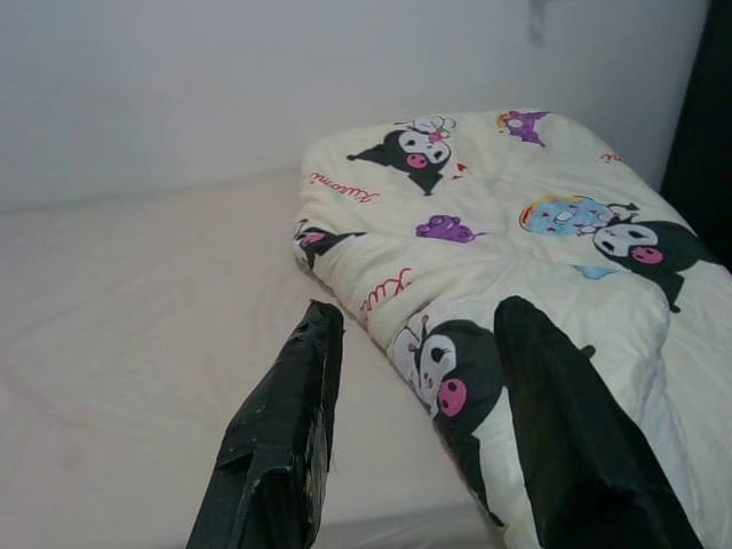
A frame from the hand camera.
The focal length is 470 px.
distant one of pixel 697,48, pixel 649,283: pixel 697,48
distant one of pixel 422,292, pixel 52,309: pixel 52,309
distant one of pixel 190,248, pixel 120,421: pixel 190,248
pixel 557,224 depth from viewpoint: 0.77 m
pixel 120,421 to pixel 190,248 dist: 0.38 m
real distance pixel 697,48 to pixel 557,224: 0.69 m
